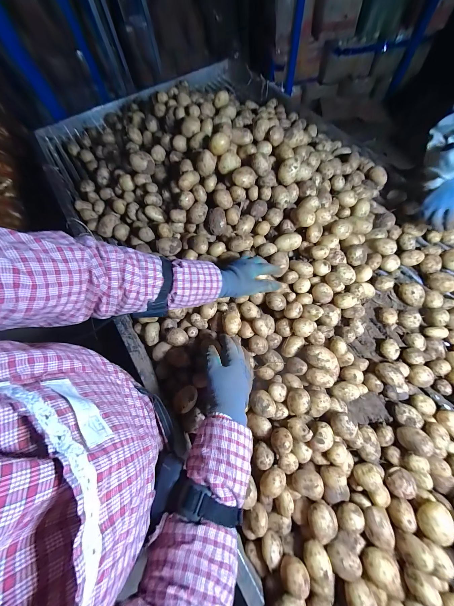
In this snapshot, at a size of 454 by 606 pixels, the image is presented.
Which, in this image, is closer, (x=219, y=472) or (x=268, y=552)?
(x=219, y=472)

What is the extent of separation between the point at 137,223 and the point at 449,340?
890 millimetres

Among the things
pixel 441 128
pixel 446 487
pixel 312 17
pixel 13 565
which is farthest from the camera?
pixel 312 17

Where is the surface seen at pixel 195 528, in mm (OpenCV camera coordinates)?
(-36, 254, 250)

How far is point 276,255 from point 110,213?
0.550 m

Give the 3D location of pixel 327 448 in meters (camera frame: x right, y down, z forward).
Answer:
(0.185, 0.267, 0.406)

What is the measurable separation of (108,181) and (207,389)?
31.66 inches

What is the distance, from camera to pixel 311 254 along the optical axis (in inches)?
21.62

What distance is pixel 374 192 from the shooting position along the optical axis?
2.355ft

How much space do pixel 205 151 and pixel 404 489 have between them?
834 mm

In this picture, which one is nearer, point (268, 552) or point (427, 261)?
point (268, 552)

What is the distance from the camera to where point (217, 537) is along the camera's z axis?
0.249 meters

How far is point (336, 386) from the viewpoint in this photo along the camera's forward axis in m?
0.488

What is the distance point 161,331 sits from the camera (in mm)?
549

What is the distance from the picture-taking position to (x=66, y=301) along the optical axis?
25.8 cm

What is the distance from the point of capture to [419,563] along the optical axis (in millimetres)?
336

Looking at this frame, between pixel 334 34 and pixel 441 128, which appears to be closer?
pixel 441 128

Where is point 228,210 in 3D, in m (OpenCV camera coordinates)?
(0.004, -0.247, 0.591)

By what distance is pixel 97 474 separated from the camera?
0.145 metres

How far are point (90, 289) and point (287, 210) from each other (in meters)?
0.498

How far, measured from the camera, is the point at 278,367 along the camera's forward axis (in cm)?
50.6

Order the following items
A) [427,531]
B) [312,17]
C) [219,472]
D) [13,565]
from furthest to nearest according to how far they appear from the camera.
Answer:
[312,17] → [427,531] → [219,472] → [13,565]

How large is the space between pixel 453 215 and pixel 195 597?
2.732 ft
